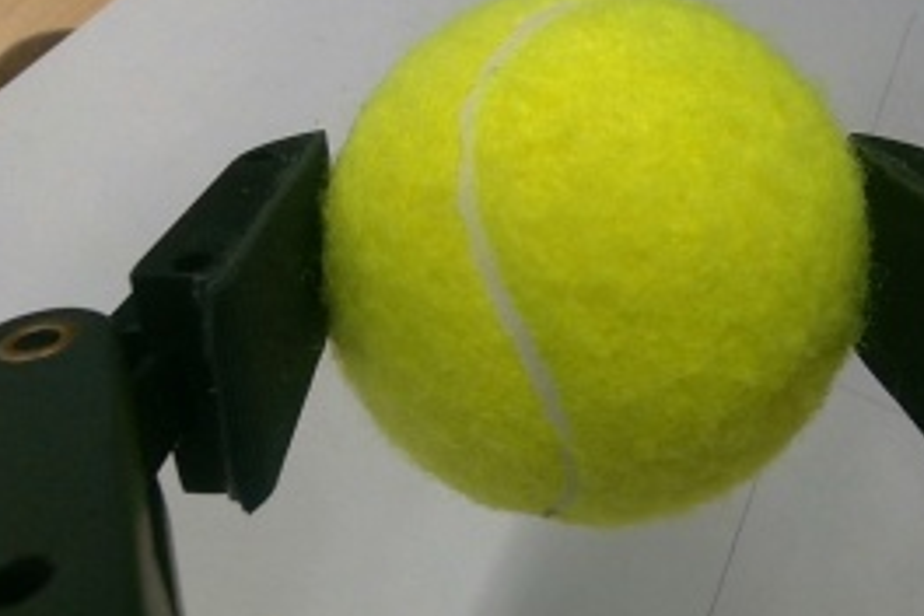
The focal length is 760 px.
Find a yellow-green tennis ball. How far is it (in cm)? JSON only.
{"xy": [593, 211], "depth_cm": 7.6}
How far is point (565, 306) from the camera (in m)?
0.078
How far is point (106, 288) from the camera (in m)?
0.240
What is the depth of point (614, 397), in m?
0.080
